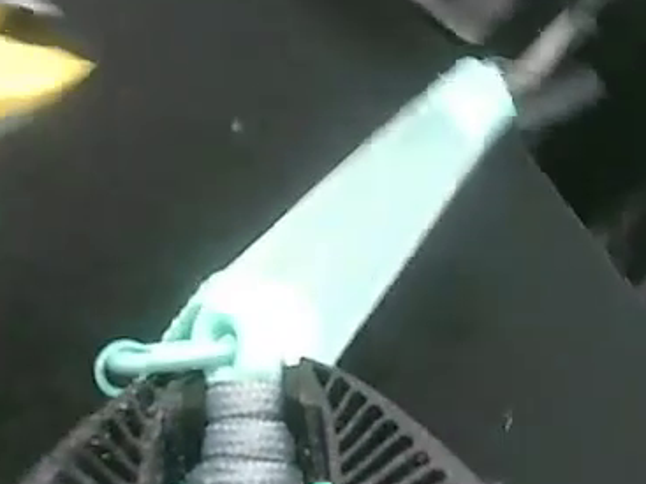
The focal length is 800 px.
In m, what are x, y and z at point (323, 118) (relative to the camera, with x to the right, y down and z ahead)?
(0.000, -0.065, 0.426)

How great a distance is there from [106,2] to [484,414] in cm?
26.7

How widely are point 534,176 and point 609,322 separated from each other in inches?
3.98

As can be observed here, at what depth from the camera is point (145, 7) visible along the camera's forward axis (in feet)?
1.32

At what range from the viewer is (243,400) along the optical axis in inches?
5.01

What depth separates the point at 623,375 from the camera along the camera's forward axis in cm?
44.0

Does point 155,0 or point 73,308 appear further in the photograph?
point 155,0

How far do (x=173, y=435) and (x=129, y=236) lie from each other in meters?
0.21

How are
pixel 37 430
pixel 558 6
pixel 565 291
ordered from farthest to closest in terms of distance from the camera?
pixel 558 6
pixel 565 291
pixel 37 430

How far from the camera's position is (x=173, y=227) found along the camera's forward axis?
0.34 m

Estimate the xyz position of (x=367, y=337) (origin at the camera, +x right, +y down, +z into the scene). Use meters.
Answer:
(0.020, 0.043, 0.359)

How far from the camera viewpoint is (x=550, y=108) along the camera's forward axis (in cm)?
97.1

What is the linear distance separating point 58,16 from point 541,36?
459 mm

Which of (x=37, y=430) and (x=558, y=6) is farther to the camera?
(x=558, y=6)

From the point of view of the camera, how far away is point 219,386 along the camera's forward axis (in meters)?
0.13

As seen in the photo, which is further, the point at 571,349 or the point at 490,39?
the point at 490,39

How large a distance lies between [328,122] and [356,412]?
32.2cm

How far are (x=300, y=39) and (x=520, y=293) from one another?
0.609 ft

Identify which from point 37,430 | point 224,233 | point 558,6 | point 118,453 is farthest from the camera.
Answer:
point 558,6

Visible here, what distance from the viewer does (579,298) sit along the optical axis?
458 mm

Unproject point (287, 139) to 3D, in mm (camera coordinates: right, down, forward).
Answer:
(-18, -51, 403)

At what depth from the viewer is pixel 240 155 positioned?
381 millimetres

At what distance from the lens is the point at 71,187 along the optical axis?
321 mm
